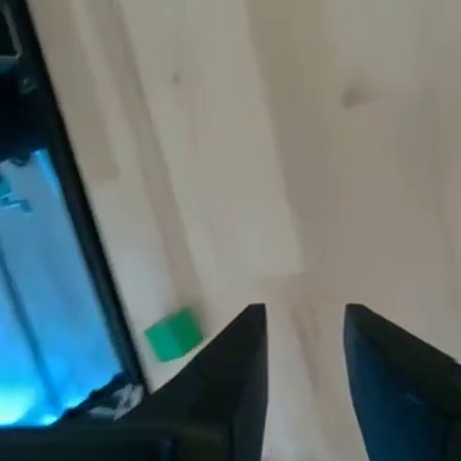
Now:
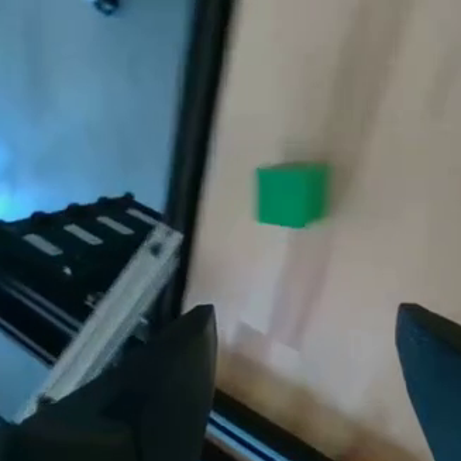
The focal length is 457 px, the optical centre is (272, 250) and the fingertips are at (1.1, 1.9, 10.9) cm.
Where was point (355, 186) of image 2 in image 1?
[207, 316]
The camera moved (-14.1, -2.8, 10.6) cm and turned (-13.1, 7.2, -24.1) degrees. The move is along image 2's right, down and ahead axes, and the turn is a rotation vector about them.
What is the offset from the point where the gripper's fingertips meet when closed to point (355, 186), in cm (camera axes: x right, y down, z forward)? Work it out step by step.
In image 1: (207, 316)
Lens distortion: small
Corrected for the turn = (207, 316) rotated by (13.1, -7.2, 24.1) degrees = (148, 169)
Parallax in x = 148 − 355 = -207 px
Pixels from centre = 148 − 272 = -124 px
Depth = (focal length × move right − pixels from centre × move ahead) / parallax = (457 × (-14.1) − (-124) × 10.6) / (-207) = (-6443.7 − (-1314.4)) / (-207) = -5129.3 / (-207) = 24.8 cm
Right of the camera = (x − centre x) × depth / focal length = (355 − 272) × 24.8 / 457 = 4.5 cm
Down from the camera = (y − centre y) × depth / focal length = (186 − 250) × 24.8 / 457 = -3.5 cm
Offset = (right, down, depth) − fingertips = (4.5, -3.5, 24.8) − (1.1, 1.9, 10.9) = (3.4, -5.4, 13.9) cm
Is that point where the fingertips would close? no
